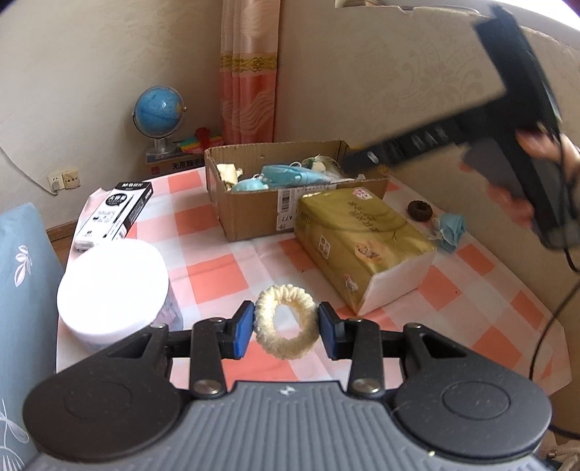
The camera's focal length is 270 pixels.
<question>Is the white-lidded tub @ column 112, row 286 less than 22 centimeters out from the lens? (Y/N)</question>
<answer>Y.</answer>
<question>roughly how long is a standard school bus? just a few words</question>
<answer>about 10 to 12 metres</answer>
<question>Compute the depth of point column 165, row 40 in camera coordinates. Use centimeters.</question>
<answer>80.8</answer>
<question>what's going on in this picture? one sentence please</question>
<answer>a black gripper is over a table with a red and white checked cloth, with an open box of stuff, a gold-topped box, a white tub and a small globe around it, while someone's hand holds another black tool on the right.</answer>
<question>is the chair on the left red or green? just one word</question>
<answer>blue</answer>
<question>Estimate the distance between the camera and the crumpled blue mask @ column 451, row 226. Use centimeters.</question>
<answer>31.6</answer>
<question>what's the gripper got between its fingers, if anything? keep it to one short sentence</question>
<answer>it's holding a beige ring-shaped thing.</answer>
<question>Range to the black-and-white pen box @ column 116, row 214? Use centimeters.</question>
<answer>31.5</answer>
